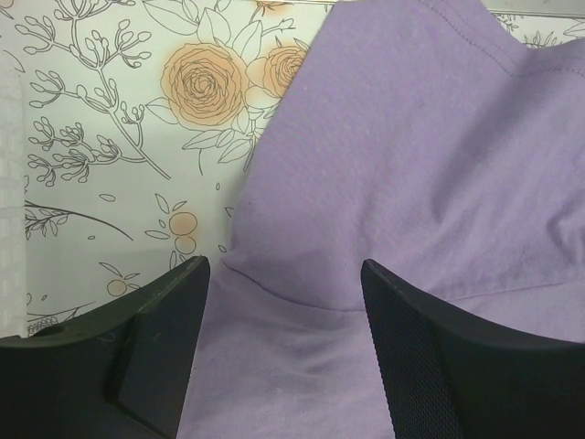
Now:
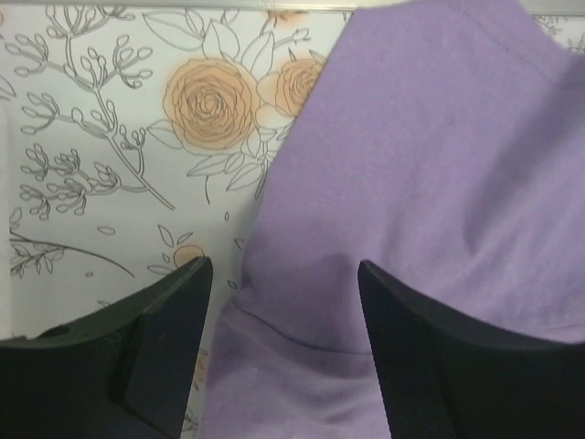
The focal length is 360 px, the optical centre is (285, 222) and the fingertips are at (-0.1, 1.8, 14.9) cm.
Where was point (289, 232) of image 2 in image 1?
[274, 202]
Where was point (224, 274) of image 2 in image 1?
[215, 239]
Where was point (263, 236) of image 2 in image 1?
[250, 206]
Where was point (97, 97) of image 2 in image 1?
[100, 75]
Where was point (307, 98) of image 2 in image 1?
[292, 81]
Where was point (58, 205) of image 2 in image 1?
[63, 173]
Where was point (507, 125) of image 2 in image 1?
[470, 109]
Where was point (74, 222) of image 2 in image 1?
[78, 189]
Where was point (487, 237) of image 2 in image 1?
[452, 209]
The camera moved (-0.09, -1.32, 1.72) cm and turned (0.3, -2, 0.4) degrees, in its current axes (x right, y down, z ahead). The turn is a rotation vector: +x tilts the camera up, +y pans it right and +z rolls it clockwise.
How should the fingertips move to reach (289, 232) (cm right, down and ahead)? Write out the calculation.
In image 1: (274, 202)
Lens distortion: small
Corrected for the turn = (274, 202) rotated by (-0.3, 2, -0.4) degrees = (286, 204)
Shift in y = 204 - 232 = -28 px
Pixels from centre = 204 - 222 = -18 px
Depth = (focal length * move down - pixels from centre * move ahead) / shift = (360 * (-1.32) - (-18) * 1.72) / (-28) = (-475.2 - (-30.96)) / (-28) = -444.24 / (-28) = 15.9 cm
Right of the camera = (x - centre x) * depth / focal length = (289 - 285) * 15.9 / 360 = 0.2 cm
Down from the camera = (y - centre y) * depth / focal length = (232 - 222) * 15.9 / 360 = 0.4 cm
Offset = (right, down, depth) - fingertips = (0.2, 0.4, 15.9) - (-0.1, 1.8, 14.9) = (0.3, -1.4, 1.0) cm
Between the fingers? no
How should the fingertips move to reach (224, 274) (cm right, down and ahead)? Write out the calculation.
In image 1: (215, 239)
Lens distortion: small
Corrected for the turn = (215, 239) rotated by (-0.3, 2, -0.4) degrees = (228, 241)
Shift in y = 241 - 274 = -33 px
Pixels from centre = 241 - 222 = 19 px
Depth = (focal length * move down - pixels from centre * move ahead) / shift = (360 * (-1.32) - 19 * 1.72) / (-33) = (-475.2 - 32.68) / (-33) = -507.88 / (-33) = 15.4 cm
Right of the camera = (x - centre x) * depth / focal length = (224 - 285) * 15.4 / 360 = -2.6 cm
Down from the camera = (y - centre y) * depth / focal length = (274 - 222) * 15.4 / 360 = 2.2 cm
Offset = (right, down, depth) - fingertips = (-2.6, 2.2, 15.4) - (-0.1, 1.8, 14.9) = (-2.5, 0.4, 0.5) cm
Between the fingers? maybe
